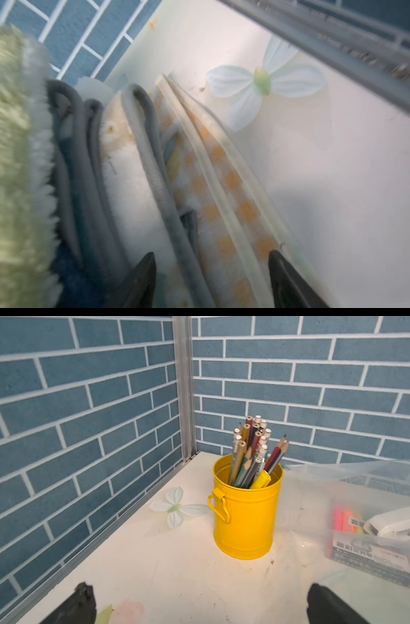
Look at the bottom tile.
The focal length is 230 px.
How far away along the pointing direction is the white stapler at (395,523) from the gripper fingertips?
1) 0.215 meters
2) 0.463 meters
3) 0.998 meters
1)
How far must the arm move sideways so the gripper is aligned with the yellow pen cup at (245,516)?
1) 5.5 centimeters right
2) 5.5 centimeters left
1)
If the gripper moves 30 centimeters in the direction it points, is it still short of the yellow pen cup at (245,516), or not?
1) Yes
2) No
2)
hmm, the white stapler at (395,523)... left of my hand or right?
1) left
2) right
2)
